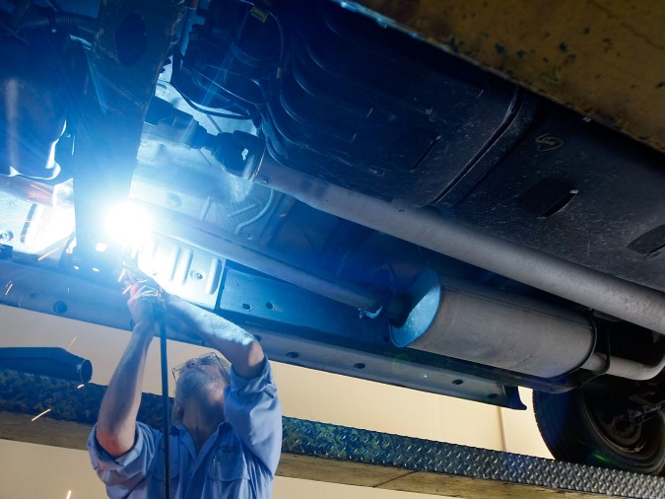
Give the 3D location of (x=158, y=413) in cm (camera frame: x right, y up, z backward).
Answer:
(-45, -42, -119)

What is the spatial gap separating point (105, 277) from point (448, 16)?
921mm

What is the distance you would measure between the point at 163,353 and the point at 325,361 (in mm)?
607

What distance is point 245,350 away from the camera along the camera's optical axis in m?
1.19

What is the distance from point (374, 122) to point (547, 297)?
942 millimetres

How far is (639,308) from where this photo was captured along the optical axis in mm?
1269

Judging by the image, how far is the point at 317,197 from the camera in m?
1.03

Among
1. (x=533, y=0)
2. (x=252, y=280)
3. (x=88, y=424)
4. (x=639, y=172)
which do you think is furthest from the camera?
(x=252, y=280)

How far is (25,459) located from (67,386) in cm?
191

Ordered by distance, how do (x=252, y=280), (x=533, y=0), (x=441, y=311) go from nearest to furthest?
1. (x=533, y=0)
2. (x=441, y=311)
3. (x=252, y=280)

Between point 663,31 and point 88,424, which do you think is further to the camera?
point 88,424

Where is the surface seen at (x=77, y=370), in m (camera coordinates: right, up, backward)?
(-0.60, -0.29, -1.09)

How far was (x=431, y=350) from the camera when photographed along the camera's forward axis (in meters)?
1.32

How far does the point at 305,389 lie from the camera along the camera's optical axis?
3.21 m

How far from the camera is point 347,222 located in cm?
134

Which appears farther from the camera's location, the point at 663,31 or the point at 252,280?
the point at 252,280

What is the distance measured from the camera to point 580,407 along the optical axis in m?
1.80

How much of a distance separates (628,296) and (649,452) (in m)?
1.03

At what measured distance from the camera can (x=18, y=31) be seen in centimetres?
74

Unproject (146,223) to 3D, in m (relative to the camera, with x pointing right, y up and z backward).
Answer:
(-0.46, 0.06, -1.14)

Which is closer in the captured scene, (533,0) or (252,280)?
(533,0)

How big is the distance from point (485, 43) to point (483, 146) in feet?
0.80

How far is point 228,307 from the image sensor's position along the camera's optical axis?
1372 millimetres
